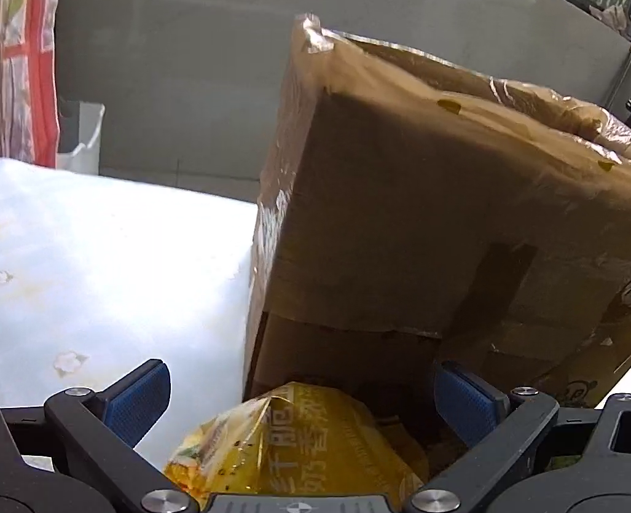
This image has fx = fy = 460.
Q: Who's closer to the camera, point [128, 512] or point [525, 242]? Answer in JSON.
A: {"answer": "point [128, 512]"}
Q: How far from the camera would you say point [413, 53] is? (in centimeters) Answer in JSON.
A: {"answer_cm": 35.0}
Q: hey which is further back, point [518, 290] or point [230, 93]
Answer in JSON.
A: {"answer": "point [230, 93]"}
Q: Looking at this photo, what's the depth of point [546, 37]? (in centimeters) Answer in JSON.
A: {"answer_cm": 150.6}
Q: How far is point [194, 171] from me, looking through this camera? (in centimeters) Answer in JSON.
A: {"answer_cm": 157.4}
